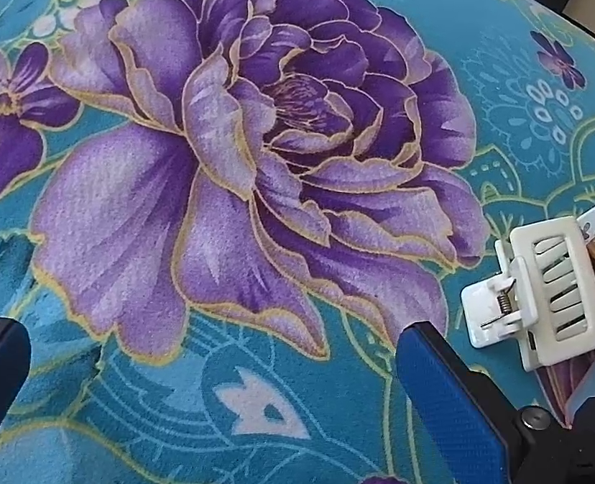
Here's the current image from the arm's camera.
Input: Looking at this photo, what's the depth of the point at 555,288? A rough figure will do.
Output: Approximately 14 cm.
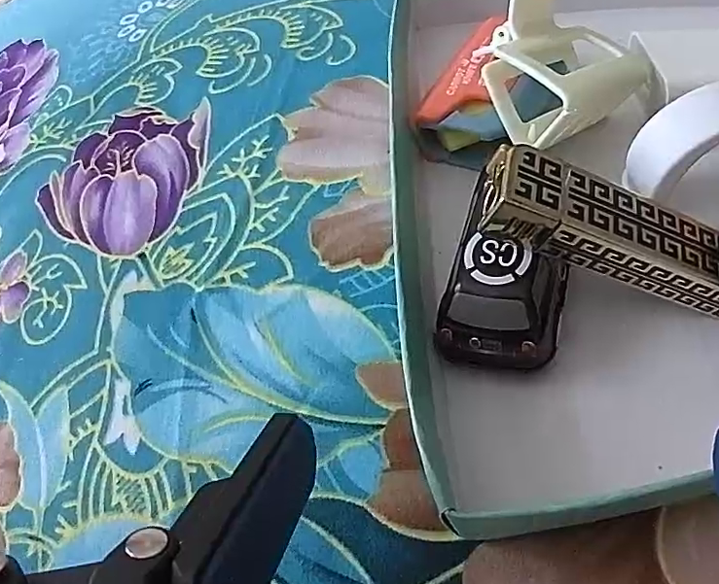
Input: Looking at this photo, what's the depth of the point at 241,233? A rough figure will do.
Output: Approximately 21 cm.
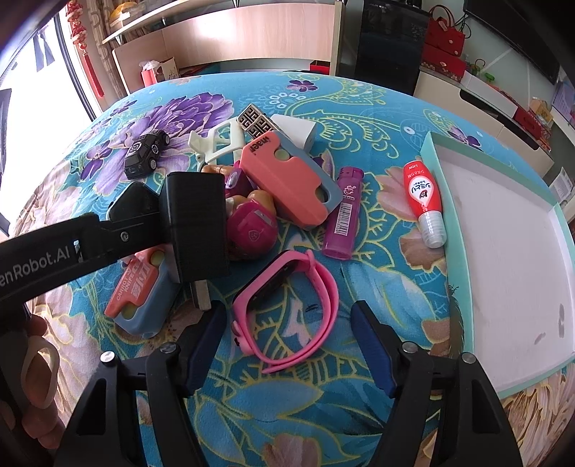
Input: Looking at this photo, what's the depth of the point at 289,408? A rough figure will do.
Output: Approximately 9 cm.
